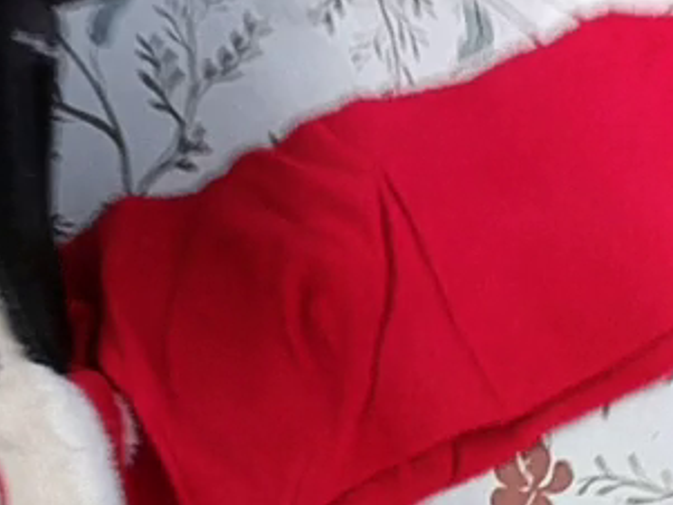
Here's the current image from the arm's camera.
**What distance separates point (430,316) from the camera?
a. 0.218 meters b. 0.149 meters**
b.

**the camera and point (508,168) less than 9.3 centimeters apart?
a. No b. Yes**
a.

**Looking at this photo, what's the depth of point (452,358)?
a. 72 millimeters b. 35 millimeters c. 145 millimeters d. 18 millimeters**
c.

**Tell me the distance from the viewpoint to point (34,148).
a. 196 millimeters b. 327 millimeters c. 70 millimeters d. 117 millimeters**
d.

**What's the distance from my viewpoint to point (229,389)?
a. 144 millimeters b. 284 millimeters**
a.

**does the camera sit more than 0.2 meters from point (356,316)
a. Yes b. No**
b.

